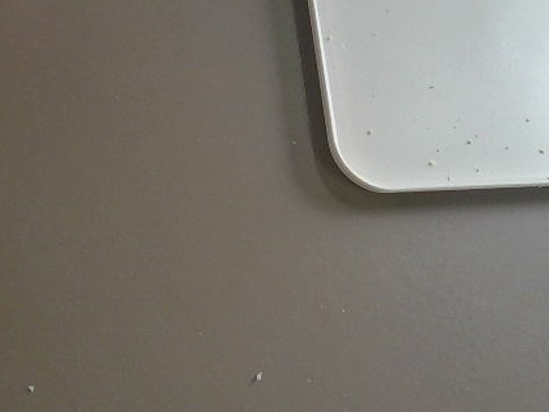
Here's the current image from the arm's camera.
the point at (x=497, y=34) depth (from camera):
17.3 inches
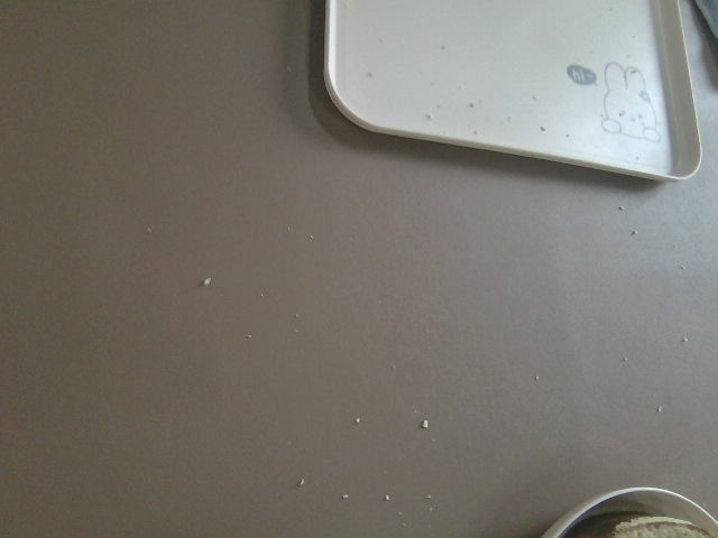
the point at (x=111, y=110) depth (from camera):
10.3 inches
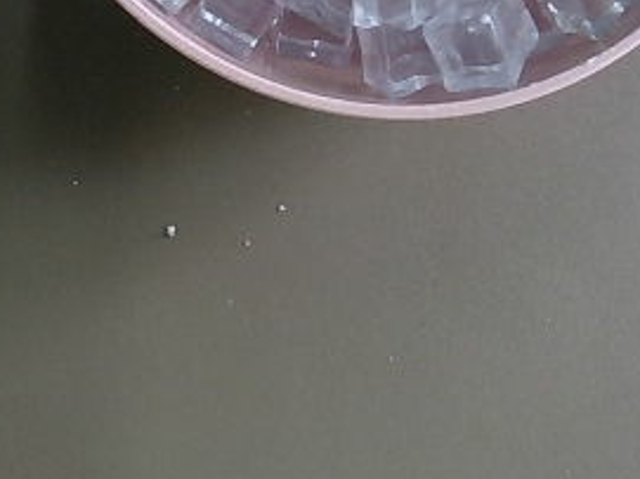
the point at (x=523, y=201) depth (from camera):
14.6 inches
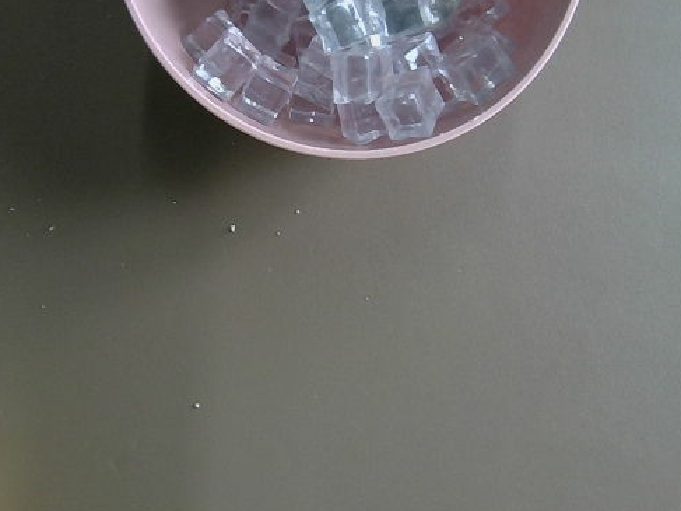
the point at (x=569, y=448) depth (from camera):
15.0 inches
